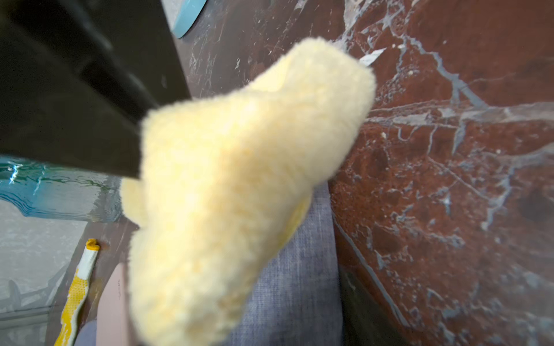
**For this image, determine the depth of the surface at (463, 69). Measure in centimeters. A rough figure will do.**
Approximately 9 centimeters.

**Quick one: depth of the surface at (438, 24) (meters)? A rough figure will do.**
Approximately 0.11 meters.

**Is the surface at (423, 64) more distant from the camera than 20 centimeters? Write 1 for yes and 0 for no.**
0

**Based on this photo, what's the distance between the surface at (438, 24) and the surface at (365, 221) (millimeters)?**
Approximately 108 millimeters.

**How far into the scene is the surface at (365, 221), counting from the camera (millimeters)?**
Approximately 102 millimeters.

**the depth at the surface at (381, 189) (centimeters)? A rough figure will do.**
Approximately 10 centimeters.

